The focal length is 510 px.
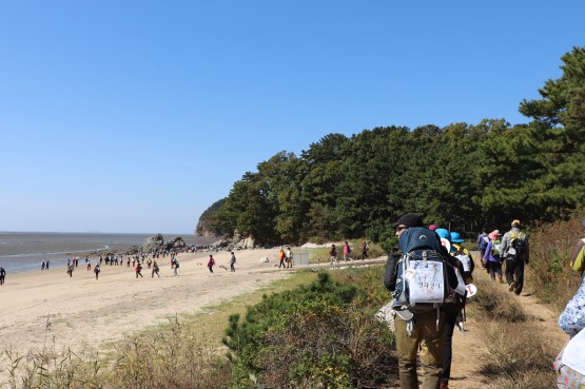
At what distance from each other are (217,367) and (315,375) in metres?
1.74

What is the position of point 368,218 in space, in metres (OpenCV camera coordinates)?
(7.50, 2.46, 51.50)

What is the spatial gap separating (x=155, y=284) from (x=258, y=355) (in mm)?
24676

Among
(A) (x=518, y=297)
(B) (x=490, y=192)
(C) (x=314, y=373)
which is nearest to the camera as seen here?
(C) (x=314, y=373)

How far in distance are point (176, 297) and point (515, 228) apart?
14.1 meters

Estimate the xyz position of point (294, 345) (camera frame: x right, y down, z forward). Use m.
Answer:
(0.02, 1.59, 5.31)

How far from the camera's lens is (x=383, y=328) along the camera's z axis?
247 inches

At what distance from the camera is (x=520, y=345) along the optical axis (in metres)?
6.62

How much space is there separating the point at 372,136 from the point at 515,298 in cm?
6804

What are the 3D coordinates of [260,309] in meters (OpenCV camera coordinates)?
(-0.45, 1.62, 7.10)

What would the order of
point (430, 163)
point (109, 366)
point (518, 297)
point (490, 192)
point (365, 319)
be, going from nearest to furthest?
point (365, 319)
point (109, 366)
point (518, 297)
point (490, 192)
point (430, 163)

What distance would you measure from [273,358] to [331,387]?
625 mm

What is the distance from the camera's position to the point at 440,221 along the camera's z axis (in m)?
41.1

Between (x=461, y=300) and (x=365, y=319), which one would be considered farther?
(x=365, y=319)

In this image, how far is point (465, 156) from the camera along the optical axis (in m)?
49.7

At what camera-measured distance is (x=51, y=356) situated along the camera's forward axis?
4.39m

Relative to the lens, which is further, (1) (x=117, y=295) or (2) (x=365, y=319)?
(1) (x=117, y=295)

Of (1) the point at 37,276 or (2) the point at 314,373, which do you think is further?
(1) the point at 37,276

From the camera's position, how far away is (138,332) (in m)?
13.3

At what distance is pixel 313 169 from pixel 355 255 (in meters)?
32.8

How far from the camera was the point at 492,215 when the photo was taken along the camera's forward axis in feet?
152

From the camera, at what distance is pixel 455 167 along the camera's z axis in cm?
4216

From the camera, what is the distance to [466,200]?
41992 mm
